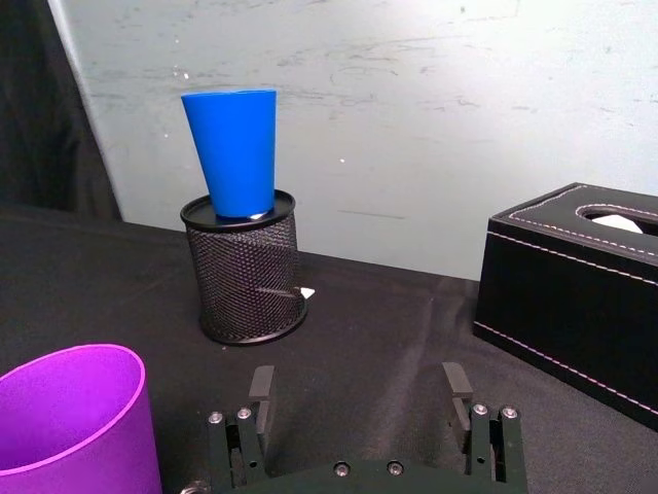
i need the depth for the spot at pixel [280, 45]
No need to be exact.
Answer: 0.65m.
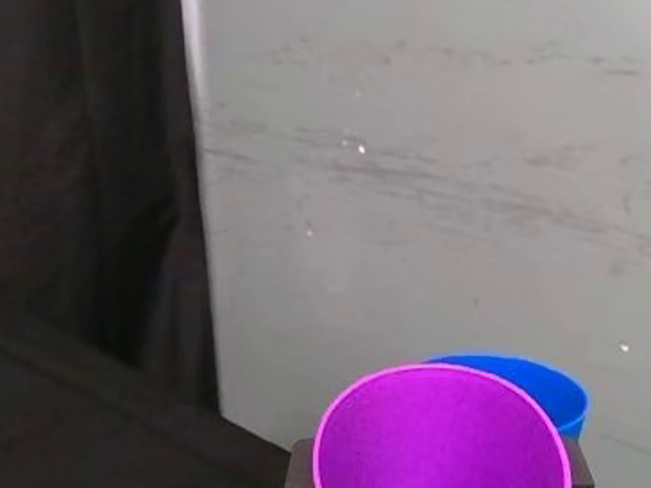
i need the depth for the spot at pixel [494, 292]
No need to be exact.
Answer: 0.69m.
